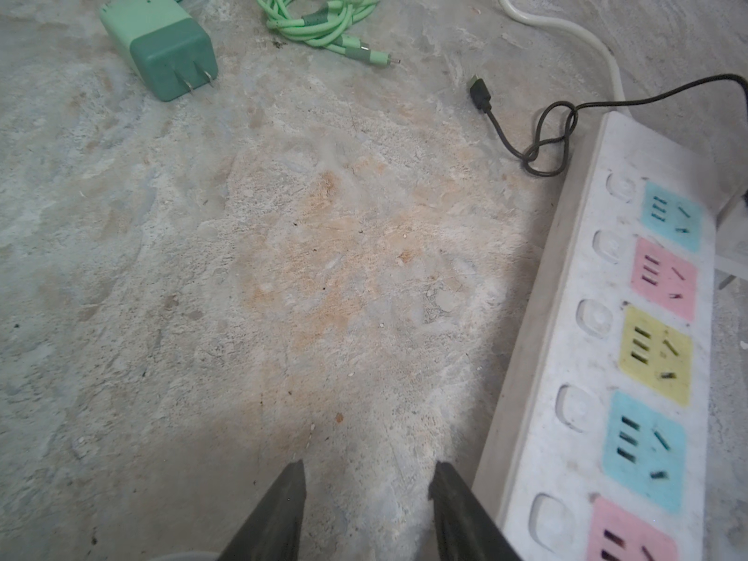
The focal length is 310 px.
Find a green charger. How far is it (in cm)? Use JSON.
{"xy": [161, 41], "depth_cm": 17.3}
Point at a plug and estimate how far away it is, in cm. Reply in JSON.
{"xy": [479, 94], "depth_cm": 22.4}
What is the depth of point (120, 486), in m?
0.12
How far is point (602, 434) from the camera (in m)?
0.13
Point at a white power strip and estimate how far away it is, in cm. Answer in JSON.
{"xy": [588, 485], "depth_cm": 12.0}
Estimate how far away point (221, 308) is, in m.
0.15
